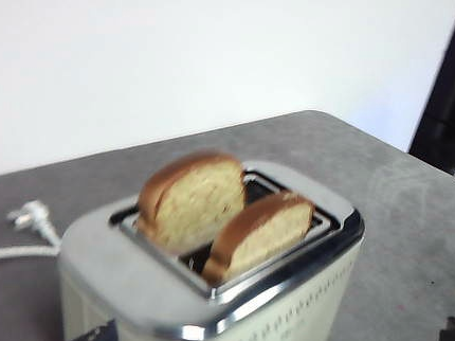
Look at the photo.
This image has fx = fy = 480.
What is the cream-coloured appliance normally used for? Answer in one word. Toasting
How much further along its pointing direction must the tool tip go to reach the level of the taller bread slice located at (x=192, y=202)? 26.0 cm
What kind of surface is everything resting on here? Everything is resting on a dark grey tabletop or counter.
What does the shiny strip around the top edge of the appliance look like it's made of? It looks like polished, chrome-like metal.
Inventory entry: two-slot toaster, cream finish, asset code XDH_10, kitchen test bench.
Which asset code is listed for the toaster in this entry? The listed asset code is XDH_10.
You're trying to reach the taller bread slice located at (x=192, y=202). Move left or right? left
